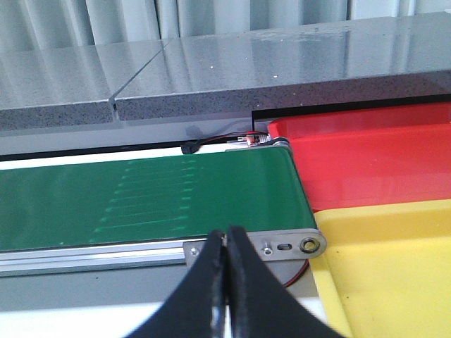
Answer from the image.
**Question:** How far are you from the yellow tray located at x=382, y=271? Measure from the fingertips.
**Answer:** around 0.257 meters

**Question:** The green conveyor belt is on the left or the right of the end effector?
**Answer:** left

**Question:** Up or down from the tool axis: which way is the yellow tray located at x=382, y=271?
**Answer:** down

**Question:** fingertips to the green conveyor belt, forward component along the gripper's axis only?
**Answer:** around 0.208 meters

